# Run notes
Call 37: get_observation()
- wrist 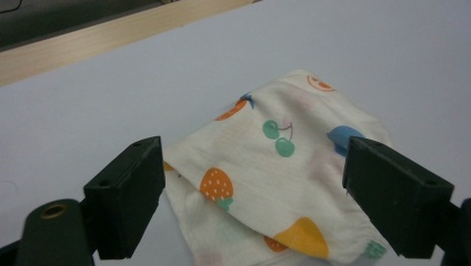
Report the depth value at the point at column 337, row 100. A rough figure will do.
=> About 0.17 metres
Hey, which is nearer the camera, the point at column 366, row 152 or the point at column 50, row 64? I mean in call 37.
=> The point at column 366, row 152
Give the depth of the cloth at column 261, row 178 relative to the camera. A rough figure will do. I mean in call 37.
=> About 0.17 metres
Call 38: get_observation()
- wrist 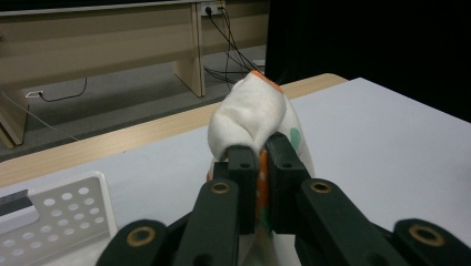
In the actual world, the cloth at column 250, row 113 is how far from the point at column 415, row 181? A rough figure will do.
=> About 0.36 metres
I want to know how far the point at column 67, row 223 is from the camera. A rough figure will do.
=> About 0.25 metres
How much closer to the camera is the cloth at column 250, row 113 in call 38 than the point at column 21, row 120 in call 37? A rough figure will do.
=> 0.10 metres
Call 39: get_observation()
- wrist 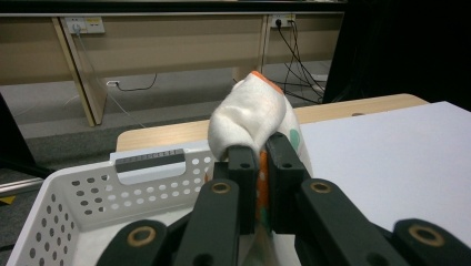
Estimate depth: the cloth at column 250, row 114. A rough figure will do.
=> About 0.10 metres
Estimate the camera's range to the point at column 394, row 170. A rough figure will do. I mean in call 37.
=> About 0.07 metres
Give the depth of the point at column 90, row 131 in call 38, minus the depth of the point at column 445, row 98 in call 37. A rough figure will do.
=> 1.33 metres
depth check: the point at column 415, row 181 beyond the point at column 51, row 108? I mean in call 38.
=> No
